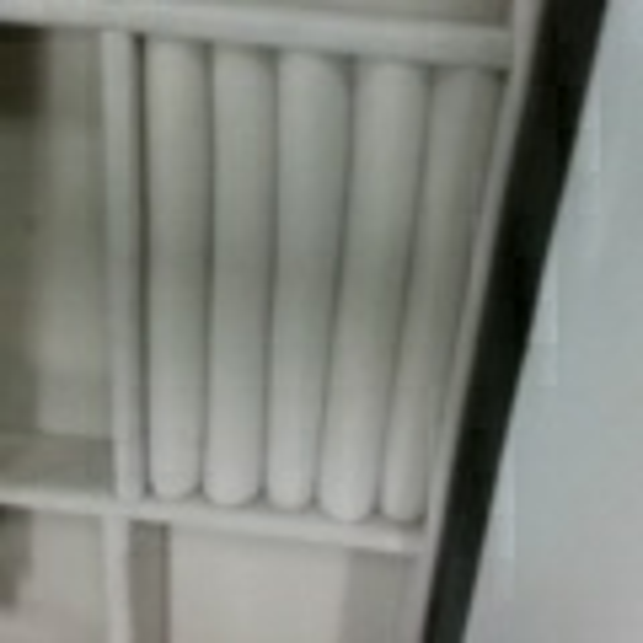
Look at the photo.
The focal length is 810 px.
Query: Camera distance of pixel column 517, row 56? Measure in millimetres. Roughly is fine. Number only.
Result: 106
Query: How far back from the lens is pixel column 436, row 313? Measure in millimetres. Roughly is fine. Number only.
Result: 127
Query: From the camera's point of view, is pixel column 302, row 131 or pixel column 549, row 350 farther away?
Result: pixel column 549, row 350
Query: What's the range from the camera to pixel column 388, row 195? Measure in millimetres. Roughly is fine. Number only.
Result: 120
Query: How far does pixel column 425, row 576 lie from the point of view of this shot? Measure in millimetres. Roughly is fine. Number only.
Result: 140
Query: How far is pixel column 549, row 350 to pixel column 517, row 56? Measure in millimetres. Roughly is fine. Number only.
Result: 135
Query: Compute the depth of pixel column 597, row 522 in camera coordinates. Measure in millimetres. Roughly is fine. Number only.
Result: 256
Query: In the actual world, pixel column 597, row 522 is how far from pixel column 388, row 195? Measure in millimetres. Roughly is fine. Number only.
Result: 172
